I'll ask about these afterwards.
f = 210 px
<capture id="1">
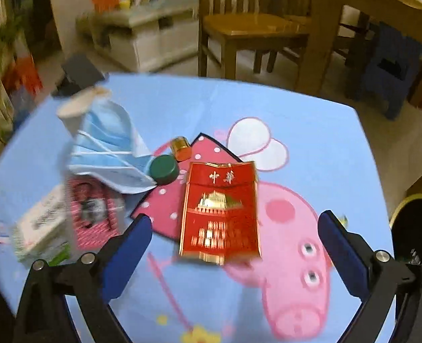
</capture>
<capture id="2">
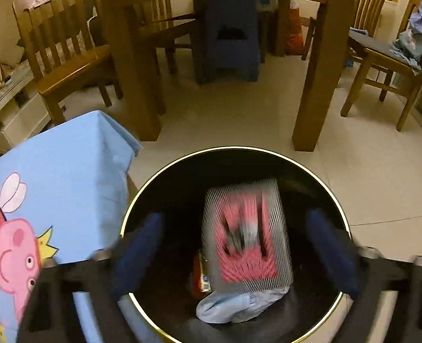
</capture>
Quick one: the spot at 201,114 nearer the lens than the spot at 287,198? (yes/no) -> No.
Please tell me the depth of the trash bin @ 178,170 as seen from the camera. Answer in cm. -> 25.7
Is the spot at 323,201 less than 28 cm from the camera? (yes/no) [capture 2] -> Yes.
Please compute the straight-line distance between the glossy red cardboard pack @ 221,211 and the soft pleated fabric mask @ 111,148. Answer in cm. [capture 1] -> 10.8
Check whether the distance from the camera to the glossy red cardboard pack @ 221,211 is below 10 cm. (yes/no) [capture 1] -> No.
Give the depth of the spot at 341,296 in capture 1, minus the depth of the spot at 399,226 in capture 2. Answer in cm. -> -40.8
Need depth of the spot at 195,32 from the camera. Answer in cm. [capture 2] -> 104.4
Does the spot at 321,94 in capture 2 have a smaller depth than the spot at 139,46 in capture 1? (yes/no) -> Yes.
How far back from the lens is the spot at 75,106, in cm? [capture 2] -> 125.9
